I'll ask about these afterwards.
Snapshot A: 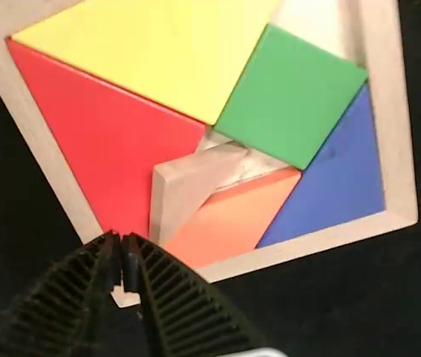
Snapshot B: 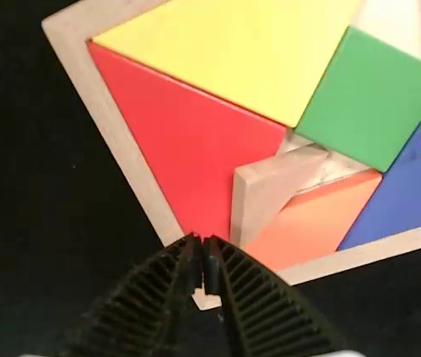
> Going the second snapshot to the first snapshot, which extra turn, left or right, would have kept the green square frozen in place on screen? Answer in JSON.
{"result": "left"}
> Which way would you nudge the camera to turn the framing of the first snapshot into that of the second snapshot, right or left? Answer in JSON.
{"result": "left"}
